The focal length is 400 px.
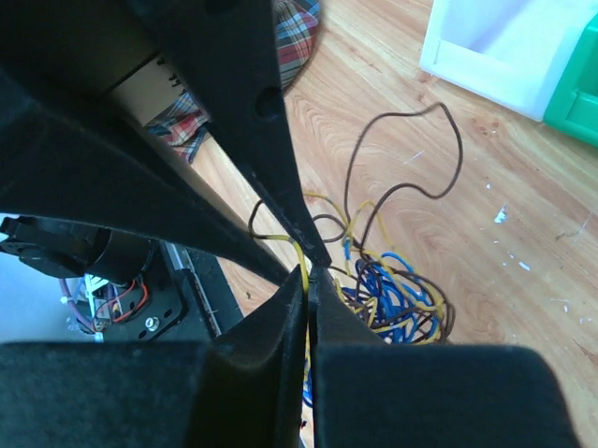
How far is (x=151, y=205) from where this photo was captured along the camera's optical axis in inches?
3.65

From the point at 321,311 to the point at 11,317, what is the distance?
0.590m

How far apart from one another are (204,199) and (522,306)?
0.821 feet

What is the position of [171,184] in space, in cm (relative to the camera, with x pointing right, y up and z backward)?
(-2.9, 0.9, -9.3)

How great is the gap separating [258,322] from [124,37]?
0.065 metres

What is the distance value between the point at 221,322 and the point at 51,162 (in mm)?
355

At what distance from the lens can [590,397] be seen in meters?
0.232

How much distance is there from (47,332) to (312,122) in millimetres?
400

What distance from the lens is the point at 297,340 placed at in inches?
3.45

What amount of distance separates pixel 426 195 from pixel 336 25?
25.8cm

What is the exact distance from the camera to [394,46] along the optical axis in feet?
1.367

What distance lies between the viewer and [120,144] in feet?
0.262

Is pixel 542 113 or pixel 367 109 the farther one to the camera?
pixel 367 109

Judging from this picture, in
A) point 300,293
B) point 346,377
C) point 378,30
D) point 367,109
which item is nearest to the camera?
point 346,377

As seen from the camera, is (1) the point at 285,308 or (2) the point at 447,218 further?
(2) the point at 447,218

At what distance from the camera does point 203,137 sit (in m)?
0.501

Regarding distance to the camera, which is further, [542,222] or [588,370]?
[542,222]

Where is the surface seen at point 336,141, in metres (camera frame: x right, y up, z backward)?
(0.038, 0.083, -0.404)

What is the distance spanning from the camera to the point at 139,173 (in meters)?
0.084

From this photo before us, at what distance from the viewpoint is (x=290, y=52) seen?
0.456m

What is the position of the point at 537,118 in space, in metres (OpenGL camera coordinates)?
(0.178, 0.079, -0.285)

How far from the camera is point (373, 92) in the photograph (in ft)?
1.331

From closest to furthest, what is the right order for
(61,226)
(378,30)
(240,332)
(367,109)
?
(240,332)
(61,226)
(367,109)
(378,30)
